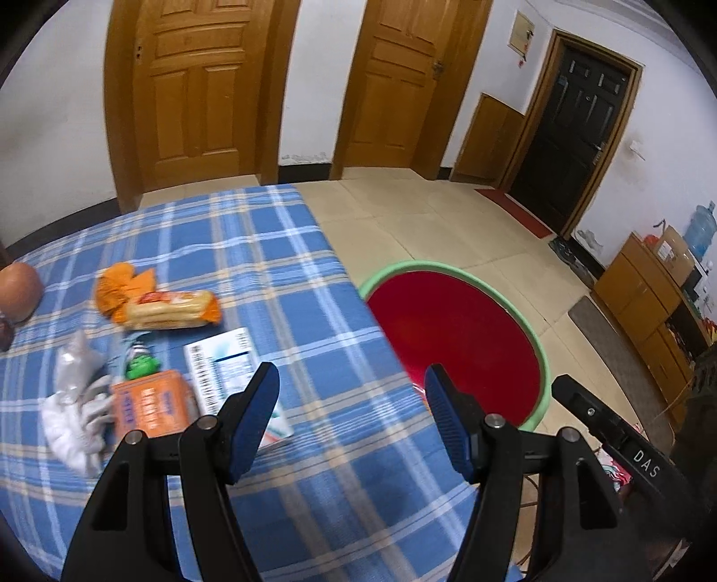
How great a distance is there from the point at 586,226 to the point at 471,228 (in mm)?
1265

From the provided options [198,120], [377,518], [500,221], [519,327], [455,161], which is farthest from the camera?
[455,161]

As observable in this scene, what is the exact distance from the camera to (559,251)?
1725 millimetres

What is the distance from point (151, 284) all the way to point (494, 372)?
425mm

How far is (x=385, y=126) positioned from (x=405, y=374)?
204.3cm

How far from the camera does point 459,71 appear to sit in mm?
1397

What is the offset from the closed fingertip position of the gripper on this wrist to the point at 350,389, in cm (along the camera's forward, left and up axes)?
(6.2, 0.3, -3.3)

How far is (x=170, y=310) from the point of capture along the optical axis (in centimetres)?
17.1

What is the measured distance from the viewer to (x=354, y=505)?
0.136 metres

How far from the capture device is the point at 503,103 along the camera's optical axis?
5.470 feet

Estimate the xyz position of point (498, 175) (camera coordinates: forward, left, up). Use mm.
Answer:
(2375, -1472, 1253)

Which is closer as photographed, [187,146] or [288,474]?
[288,474]

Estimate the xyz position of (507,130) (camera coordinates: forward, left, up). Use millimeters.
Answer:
(1931, -1417, 1540)

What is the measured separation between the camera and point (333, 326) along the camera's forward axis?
0.228 meters

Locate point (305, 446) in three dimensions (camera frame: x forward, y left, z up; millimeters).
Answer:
(159, 32, -98)

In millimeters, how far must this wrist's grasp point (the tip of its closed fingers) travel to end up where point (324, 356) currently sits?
81

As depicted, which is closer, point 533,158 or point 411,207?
point 411,207

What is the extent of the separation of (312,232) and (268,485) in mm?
257

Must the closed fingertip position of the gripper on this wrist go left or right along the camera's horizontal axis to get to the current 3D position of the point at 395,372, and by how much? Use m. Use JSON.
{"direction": "right", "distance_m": 0.032}

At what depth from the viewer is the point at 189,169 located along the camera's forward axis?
4.339 ft

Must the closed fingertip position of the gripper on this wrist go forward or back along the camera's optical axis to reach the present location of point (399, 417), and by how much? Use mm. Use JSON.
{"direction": "forward", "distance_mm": 54}

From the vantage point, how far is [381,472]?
15.5 centimetres

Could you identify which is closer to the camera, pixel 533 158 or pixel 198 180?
pixel 198 180

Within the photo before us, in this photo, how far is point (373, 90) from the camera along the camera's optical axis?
58.39 inches

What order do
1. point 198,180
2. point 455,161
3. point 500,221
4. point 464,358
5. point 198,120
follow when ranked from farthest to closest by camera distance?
point 455,161 → point 500,221 → point 198,180 → point 198,120 → point 464,358

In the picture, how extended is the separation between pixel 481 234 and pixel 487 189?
1.081m

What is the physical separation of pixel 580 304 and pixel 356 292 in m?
1.808
